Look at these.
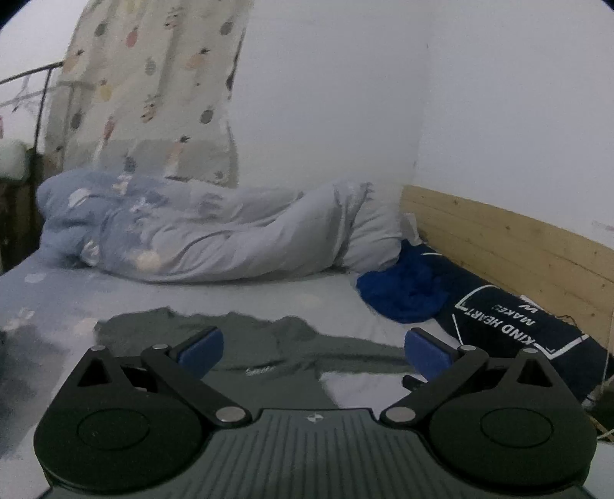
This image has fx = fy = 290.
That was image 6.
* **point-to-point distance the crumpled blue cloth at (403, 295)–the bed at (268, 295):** 39.6 centimeters
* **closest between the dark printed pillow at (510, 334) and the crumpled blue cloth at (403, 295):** the dark printed pillow
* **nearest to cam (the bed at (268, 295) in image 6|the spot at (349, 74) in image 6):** the bed at (268, 295) in image 6
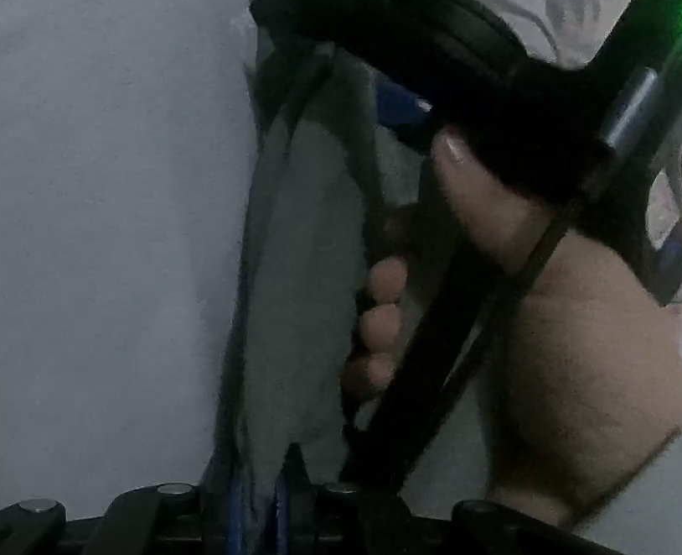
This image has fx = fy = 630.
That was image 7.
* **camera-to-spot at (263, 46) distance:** 21.6 centimeters
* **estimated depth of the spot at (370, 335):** 20.7 centimeters
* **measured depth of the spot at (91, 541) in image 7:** 7.8 centimeters
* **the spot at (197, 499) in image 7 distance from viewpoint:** 10.4 centimeters
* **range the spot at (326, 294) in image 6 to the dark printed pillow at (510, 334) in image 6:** 54.8 centimeters
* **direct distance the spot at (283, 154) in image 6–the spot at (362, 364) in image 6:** 111.8 centimeters
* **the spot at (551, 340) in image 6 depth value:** 47.8 centimeters
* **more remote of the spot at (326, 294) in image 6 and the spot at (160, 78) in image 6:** the spot at (160, 78) in image 6
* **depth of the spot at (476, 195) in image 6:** 114.6 centimeters
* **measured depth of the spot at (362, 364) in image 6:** 55.4 centimeters
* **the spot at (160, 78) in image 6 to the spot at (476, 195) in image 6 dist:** 165.1 centimeters
